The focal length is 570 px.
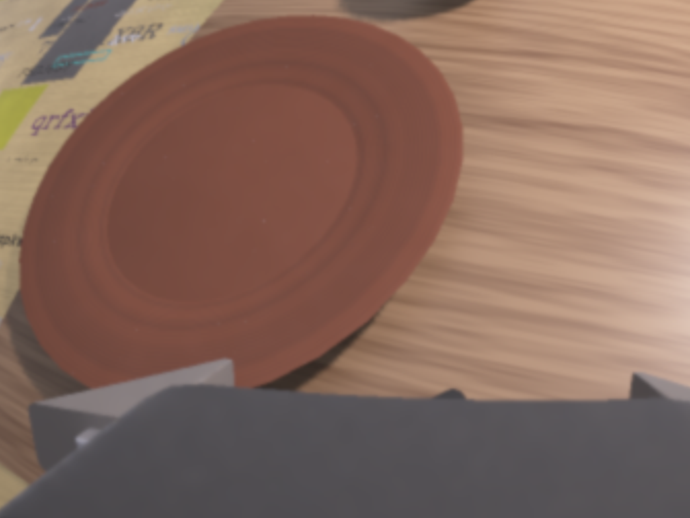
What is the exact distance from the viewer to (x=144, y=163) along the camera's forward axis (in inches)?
12.19

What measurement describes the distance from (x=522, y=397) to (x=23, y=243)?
0.863 ft

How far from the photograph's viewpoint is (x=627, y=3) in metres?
0.302

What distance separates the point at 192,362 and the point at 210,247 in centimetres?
6.2

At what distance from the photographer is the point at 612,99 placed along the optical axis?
261 millimetres

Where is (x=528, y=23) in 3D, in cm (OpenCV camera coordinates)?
(10.6, -14.1, 30.8)

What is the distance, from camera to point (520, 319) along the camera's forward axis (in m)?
0.213

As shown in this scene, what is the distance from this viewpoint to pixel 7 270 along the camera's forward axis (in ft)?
1.001

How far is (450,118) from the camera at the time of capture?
0.836 ft

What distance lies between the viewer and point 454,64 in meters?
0.300

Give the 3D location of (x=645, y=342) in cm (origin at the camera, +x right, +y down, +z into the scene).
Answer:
(11.3, 3.2, 19.4)

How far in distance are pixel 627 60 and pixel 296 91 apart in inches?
7.29

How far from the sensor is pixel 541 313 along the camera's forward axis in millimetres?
212
